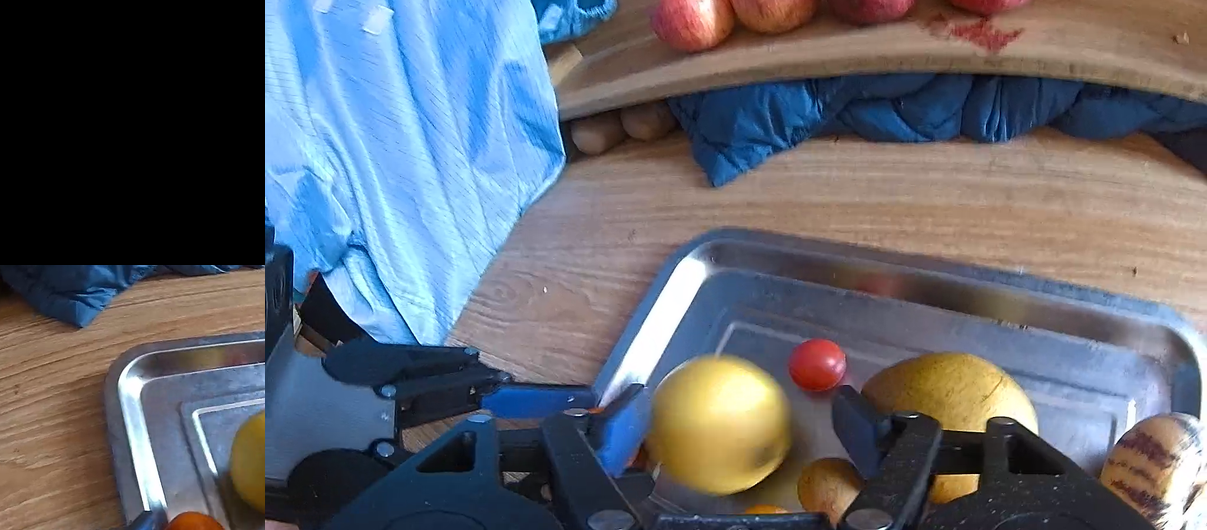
what depth is the point at 132,468 at
Answer: 0.189 metres
I want to know how far the point at 200,415 is from the camera.
Answer: 0.224 metres
I'd like the distance from the camera to the point at 96,511.
Answer: 0.189 metres
Pick the farther one: the point at 32,424 or the point at 113,515.
Answer: the point at 32,424
Can you tell how far the point at 219,362 is from the camera?
Answer: 0.246 metres
How far back from the lens is the point at 81,390?
Answer: 0.242 metres
Say how far the point at 200,415 is from the point at 81,390.
Answer: 0.081 metres
